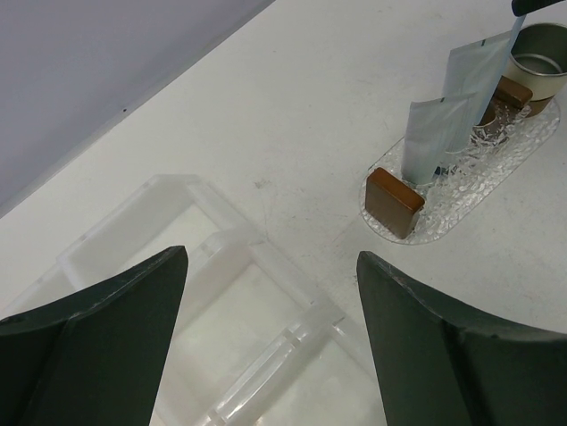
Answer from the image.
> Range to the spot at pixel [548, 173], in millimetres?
408 mm.
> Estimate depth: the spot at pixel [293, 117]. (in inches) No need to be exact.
20 in.
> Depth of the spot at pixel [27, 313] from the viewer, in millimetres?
81 mm.
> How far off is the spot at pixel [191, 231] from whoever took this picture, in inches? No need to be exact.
18 in.
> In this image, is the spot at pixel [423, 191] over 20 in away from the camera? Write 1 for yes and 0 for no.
0
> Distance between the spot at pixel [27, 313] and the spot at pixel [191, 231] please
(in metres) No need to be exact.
0.38 m.
